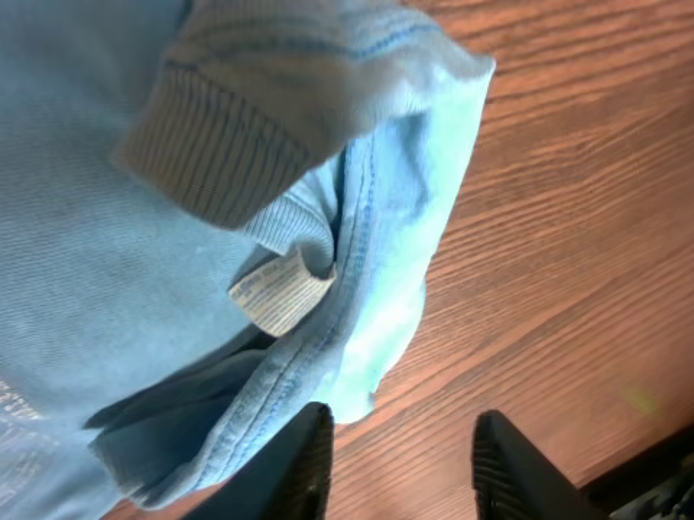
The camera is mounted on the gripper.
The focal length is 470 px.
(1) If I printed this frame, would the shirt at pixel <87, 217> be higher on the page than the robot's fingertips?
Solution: yes
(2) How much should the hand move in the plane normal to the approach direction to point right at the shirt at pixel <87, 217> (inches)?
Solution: 3.8 inches left / 0.8 inches up
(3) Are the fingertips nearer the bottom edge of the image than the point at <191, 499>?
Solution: no
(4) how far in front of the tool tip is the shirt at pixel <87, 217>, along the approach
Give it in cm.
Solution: 6.3 centimetres
